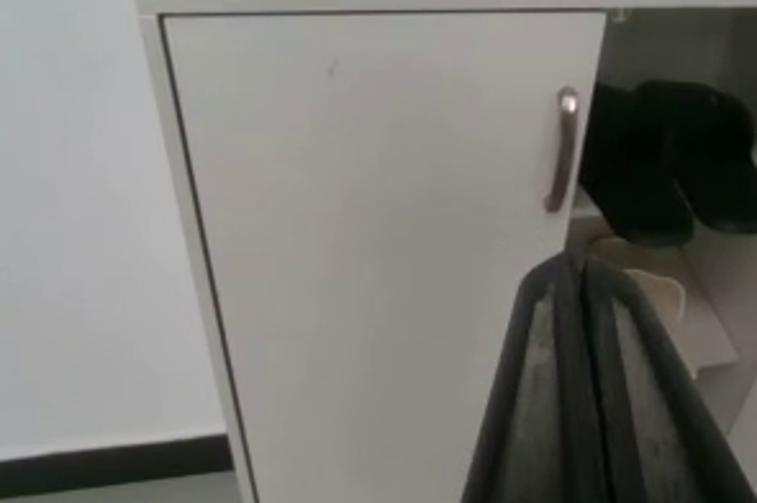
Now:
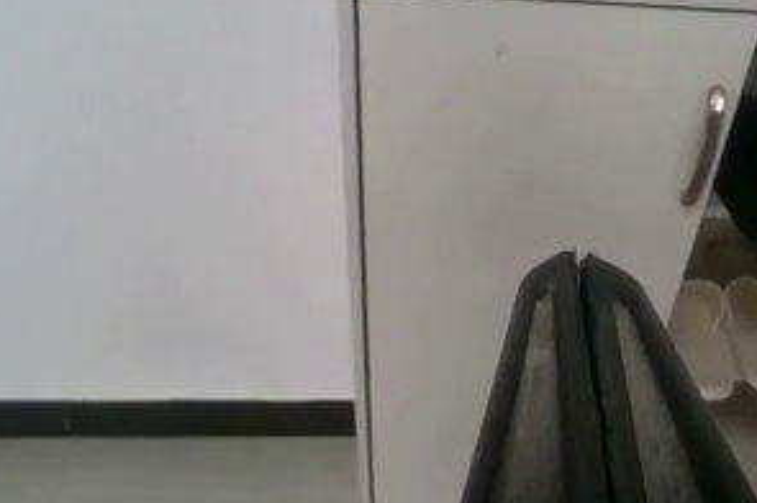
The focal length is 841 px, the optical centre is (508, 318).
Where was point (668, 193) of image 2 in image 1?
[531, 200]
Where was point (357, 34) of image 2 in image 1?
[170, 63]
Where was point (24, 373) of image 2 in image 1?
out of view
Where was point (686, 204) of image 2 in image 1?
[550, 209]
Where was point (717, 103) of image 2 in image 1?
[569, 105]
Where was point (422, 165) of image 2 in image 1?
[265, 195]
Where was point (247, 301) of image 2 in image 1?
[114, 342]
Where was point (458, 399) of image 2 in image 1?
[341, 429]
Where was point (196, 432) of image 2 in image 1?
[77, 484]
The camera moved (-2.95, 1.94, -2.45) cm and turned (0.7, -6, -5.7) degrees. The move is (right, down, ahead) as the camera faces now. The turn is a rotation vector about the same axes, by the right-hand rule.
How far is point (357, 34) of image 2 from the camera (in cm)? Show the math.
Same point in image 1: (170, 63)
Lens distortion: small
Without the rotation = (170, 63) rotated by (-0.7, 6, 5.7) degrees = (294, 56)
Disparity in x = 294 - 357 = -63 px
Pixels from centre = 294 - 508 = -214 px
Depth = (focal length * move right - pixels from centre * move ahead) / disparity = (841 * (-2.95) - (-214) * (-2.45)) / (-63) = (-2480.95 - 524.3) / (-63) = -3005.25 / (-63) = 47.7 cm
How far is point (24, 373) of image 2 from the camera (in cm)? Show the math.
Same point in image 1: out of view, so can't triangulate
Depth ~ 106.7 cm
